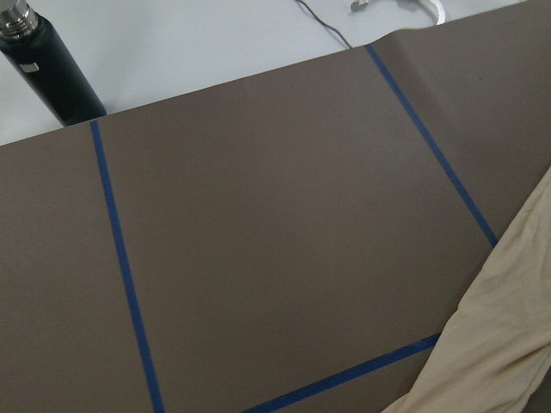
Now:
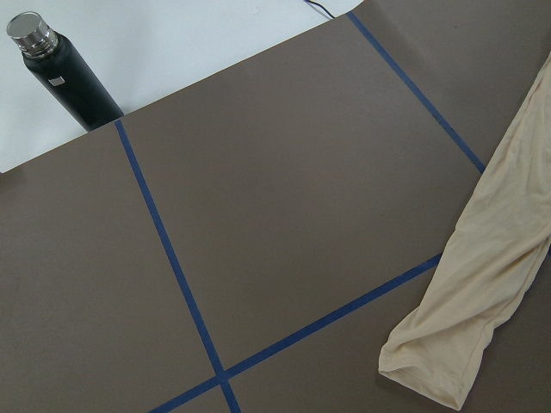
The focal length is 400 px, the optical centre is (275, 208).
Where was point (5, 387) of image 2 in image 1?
out of view
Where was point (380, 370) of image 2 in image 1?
out of view
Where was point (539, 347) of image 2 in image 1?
out of view
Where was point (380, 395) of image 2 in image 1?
out of view
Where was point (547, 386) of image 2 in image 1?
out of view
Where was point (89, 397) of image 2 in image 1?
out of view
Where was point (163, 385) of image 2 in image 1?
out of view
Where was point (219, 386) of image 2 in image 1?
out of view
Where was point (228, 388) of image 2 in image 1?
out of view
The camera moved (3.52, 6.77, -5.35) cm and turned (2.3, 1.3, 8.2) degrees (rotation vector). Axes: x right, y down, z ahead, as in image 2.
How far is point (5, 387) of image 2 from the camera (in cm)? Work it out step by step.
In image 1: out of view, so can't triangulate
Depth ≈ 46.6 cm
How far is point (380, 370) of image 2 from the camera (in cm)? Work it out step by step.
In image 1: out of view, so can't triangulate
Depth ≈ 42.5 cm
